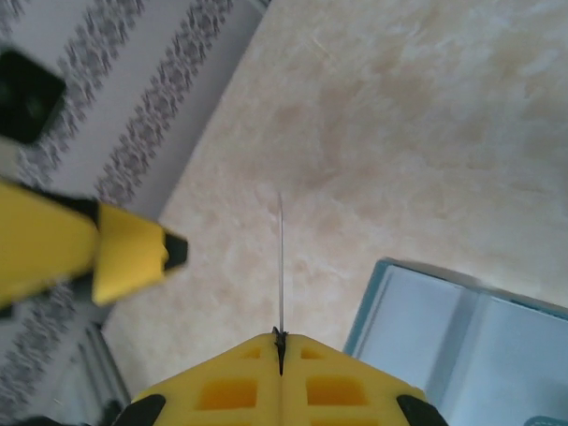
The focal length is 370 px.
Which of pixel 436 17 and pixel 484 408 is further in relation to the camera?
pixel 436 17

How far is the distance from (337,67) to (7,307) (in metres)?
0.413

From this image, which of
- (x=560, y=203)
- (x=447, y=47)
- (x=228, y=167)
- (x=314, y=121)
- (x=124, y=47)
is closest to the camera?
(x=560, y=203)

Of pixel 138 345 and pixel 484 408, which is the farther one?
pixel 138 345

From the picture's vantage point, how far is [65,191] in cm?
61.4

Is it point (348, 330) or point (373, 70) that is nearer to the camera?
point (348, 330)

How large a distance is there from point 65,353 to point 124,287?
59.5cm

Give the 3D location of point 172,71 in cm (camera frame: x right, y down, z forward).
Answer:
(-20.7, -26.3, 68.1)

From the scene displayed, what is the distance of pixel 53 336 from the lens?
644mm

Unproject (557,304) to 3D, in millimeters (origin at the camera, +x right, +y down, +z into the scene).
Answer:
(159, 53, 213)

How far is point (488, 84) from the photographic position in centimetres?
30.0

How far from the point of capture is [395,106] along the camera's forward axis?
14.28 inches

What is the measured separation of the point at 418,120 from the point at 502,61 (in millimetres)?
77

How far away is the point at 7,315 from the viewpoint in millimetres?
170

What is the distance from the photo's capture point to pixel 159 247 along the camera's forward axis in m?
0.201

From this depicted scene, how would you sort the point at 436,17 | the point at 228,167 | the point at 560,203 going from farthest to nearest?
the point at 228,167, the point at 436,17, the point at 560,203

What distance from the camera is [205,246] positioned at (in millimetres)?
506

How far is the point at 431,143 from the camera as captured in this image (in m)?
0.316

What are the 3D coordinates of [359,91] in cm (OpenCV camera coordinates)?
(8.4, -13.5, 40.9)

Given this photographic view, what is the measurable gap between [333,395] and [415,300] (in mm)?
205

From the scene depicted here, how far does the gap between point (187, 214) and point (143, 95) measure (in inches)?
9.84

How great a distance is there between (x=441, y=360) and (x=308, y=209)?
0.202m

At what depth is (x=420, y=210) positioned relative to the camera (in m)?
0.299
